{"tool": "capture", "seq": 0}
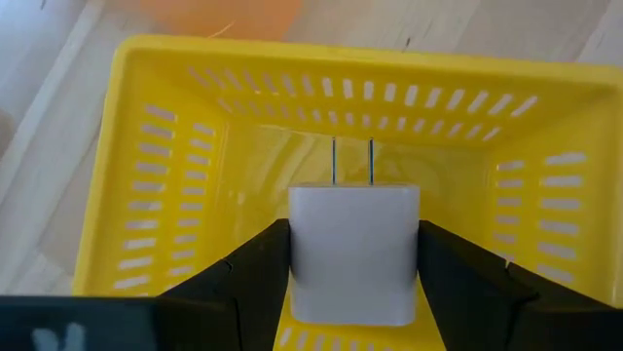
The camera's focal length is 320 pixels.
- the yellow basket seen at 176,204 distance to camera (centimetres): 13
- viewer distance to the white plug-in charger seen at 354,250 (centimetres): 10
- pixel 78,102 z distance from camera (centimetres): 17
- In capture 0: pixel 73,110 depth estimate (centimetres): 17
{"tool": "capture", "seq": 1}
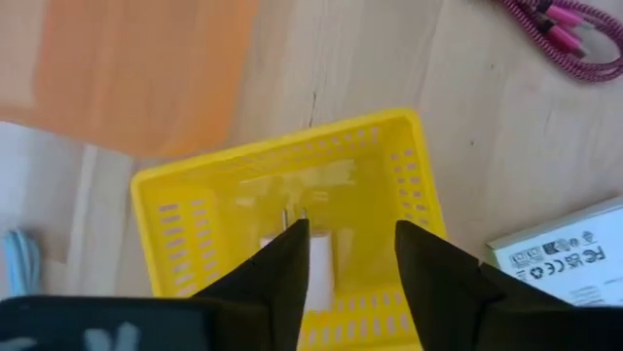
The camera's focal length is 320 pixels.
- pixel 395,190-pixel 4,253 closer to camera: pixel 395,190
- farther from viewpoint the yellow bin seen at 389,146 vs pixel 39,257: pixel 39,257
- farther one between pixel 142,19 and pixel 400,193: pixel 142,19
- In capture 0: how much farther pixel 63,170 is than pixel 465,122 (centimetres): 5
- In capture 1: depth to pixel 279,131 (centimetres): 21
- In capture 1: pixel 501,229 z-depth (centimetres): 19
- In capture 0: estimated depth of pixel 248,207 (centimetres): 15
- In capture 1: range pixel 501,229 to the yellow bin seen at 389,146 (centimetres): 9
